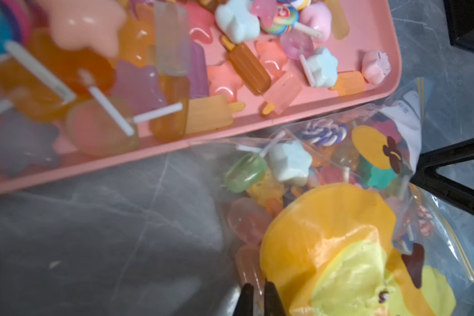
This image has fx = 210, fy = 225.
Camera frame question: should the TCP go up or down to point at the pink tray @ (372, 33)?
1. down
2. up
2.
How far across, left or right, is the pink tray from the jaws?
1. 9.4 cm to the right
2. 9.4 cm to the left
1.
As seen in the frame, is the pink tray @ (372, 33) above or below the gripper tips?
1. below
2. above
2.
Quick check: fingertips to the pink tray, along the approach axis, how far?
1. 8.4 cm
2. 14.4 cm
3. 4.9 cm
2.
